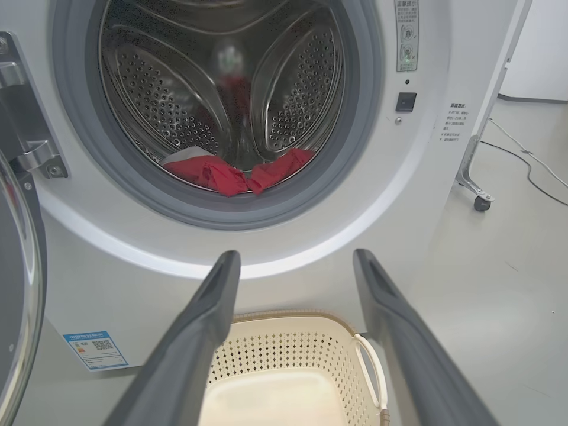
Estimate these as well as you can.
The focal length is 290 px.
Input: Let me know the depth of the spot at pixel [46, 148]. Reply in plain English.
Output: Maybe 27.3 cm.
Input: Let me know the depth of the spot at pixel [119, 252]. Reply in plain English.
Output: Maybe 34.3 cm.
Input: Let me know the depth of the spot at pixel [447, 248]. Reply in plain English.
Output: Maybe 78.6 cm.
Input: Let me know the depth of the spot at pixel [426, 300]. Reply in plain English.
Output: Maybe 63.1 cm.
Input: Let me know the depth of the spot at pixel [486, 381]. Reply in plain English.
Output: Maybe 48.1 cm.
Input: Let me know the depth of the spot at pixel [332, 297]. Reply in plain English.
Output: Maybe 44.5 cm.
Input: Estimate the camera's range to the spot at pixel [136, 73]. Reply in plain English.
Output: Close to 53.1 cm.
